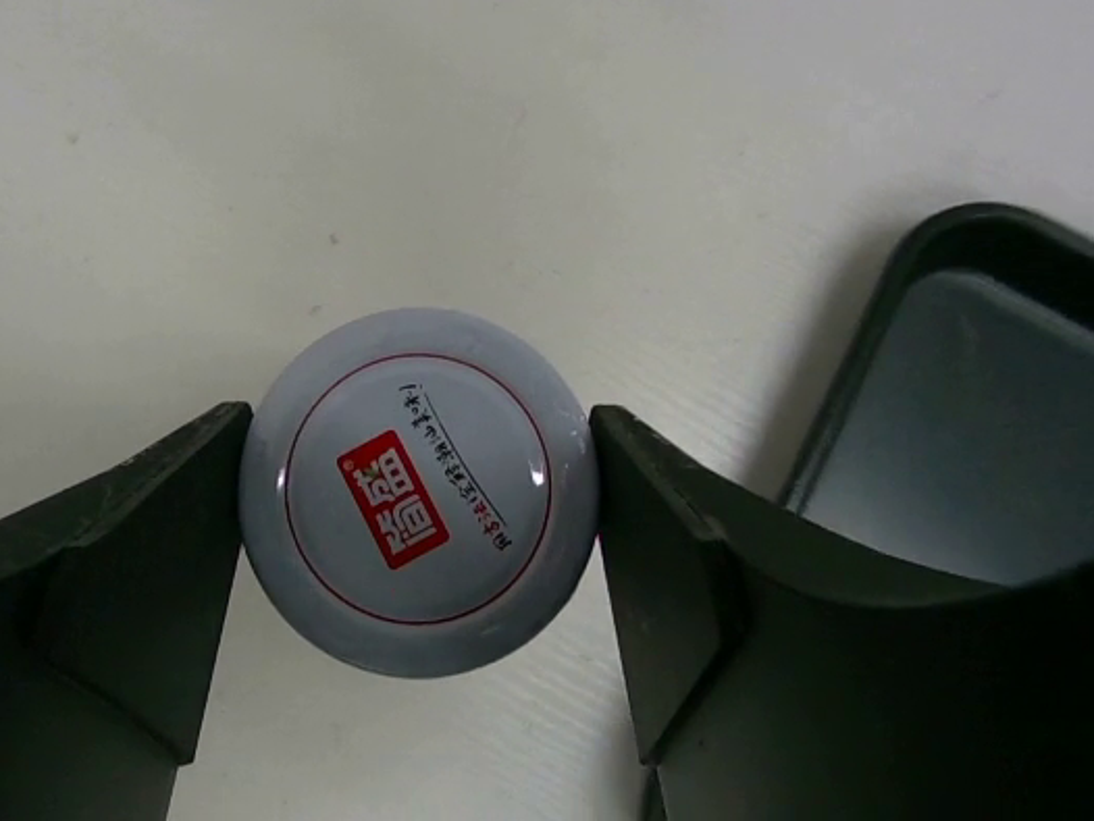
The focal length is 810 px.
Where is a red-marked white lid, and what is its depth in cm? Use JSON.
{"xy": [423, 493], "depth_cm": 13.3}
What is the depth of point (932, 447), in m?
0.260
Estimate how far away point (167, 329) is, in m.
0.265
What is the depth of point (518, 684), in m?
0.244
